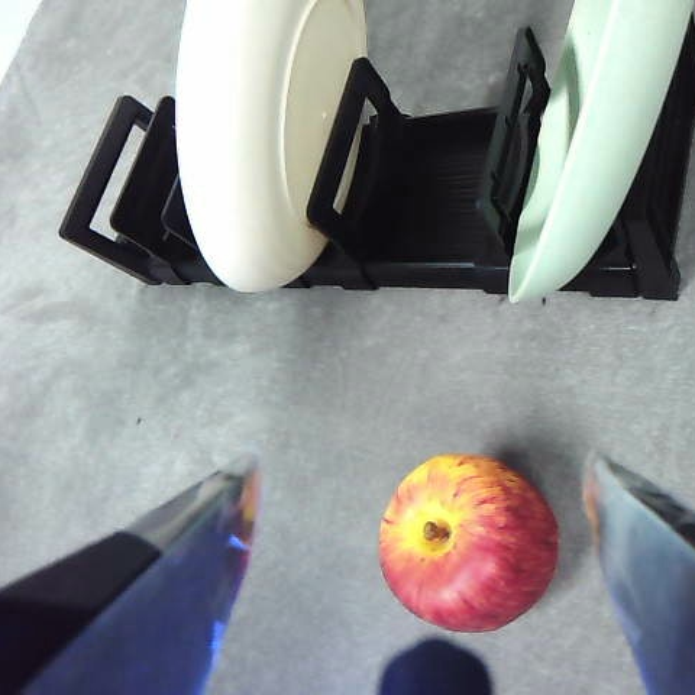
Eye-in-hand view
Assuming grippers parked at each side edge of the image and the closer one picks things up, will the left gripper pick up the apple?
no
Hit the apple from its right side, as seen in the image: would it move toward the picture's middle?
yes
